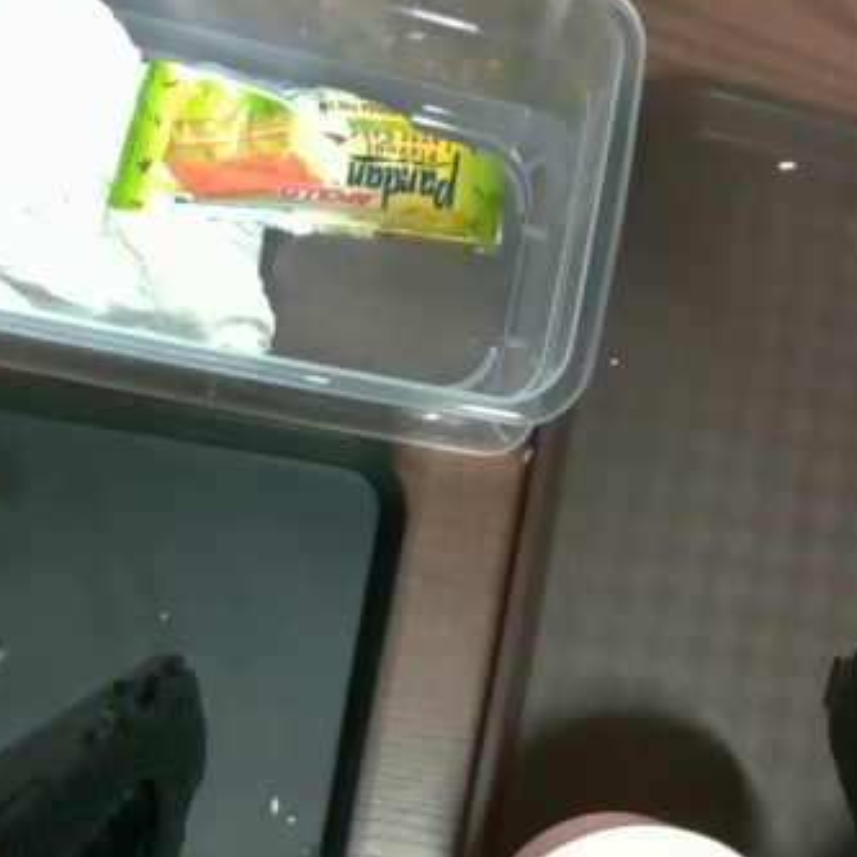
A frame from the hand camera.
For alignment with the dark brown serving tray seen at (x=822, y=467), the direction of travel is right.
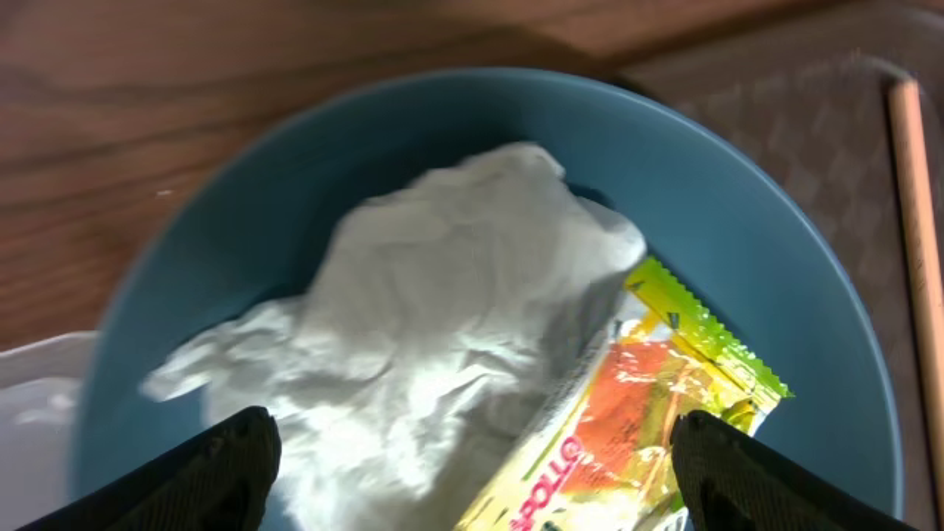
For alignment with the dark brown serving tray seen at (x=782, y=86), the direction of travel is right.
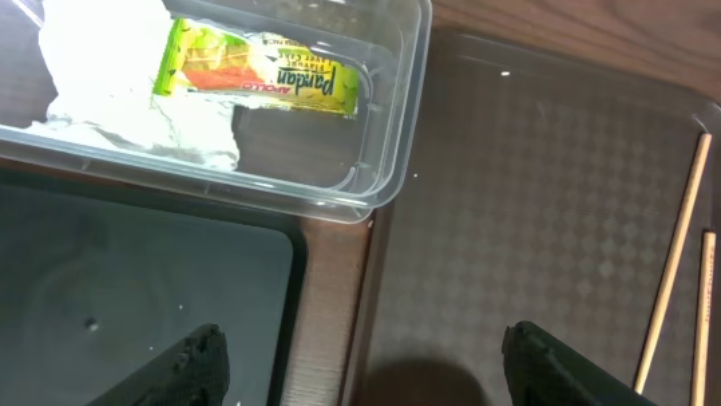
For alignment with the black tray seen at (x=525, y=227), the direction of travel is right.
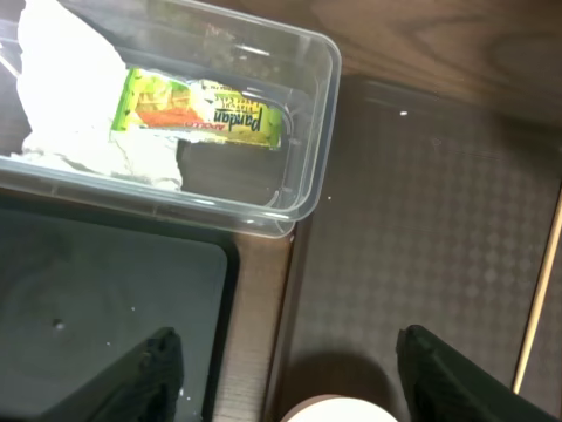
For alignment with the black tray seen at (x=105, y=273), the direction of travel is left.
